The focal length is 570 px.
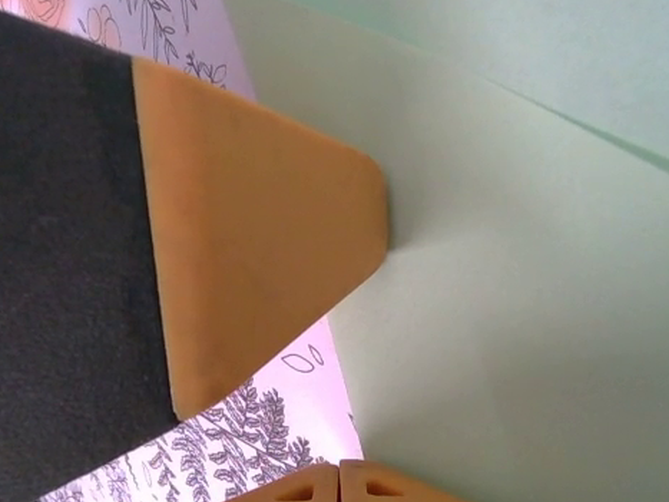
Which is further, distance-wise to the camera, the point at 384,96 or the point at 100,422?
the point at 384,96

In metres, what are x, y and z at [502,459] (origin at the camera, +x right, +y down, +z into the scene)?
(0.023, 0.029, 0.077)

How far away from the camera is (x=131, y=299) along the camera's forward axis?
55 mm

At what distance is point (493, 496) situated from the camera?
7.9 cm

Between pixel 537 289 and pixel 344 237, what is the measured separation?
0.025 meters

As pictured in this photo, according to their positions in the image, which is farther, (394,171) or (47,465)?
(394,171)

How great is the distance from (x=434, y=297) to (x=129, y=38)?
0.098 m

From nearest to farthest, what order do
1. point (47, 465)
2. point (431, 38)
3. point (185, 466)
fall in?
point (47, 465), point (431, 38), point (185, 466)

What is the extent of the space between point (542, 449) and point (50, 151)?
0.219ft

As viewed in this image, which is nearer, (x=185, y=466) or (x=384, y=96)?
(x=384, y=96)

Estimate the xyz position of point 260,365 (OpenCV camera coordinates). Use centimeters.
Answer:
(-0.8, 1.3, 6.2)

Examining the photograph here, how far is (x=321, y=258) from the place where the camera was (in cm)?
7.0

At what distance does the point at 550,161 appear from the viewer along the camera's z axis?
6.6 centimetres

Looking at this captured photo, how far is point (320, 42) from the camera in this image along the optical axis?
0.293 feet

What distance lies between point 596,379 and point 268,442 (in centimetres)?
7.6

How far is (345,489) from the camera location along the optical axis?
78 millimetres

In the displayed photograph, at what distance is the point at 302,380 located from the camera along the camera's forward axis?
0.352 feet

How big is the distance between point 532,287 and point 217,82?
0.073m

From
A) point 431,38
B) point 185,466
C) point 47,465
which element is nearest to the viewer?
point 47,465

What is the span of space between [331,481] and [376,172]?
4.5 cm

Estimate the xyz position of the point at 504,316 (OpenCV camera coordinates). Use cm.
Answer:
(2.2, 0.9, 7.3)

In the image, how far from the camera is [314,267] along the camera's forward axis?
0.228 feet

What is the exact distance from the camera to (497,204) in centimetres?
7.1
